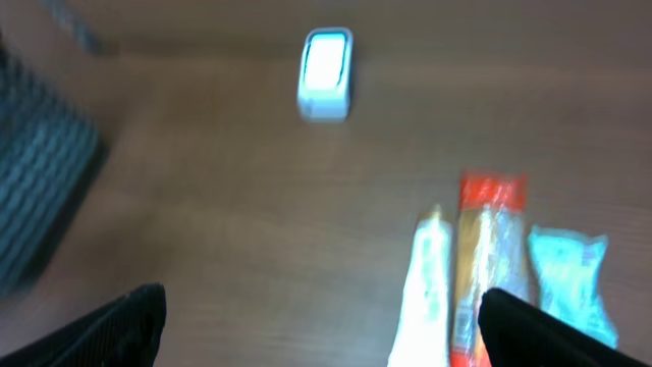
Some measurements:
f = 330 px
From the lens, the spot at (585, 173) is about 48 centimeters away.
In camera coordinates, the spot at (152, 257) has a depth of 58 centimeters.
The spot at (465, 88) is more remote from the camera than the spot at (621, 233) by 16 centimeters.
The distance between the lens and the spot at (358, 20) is 63 centimeters.
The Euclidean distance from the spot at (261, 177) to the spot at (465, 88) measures 40 centimeters.
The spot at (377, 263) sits 49 centimeters from the camera.
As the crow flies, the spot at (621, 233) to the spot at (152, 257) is 71 centimeters.
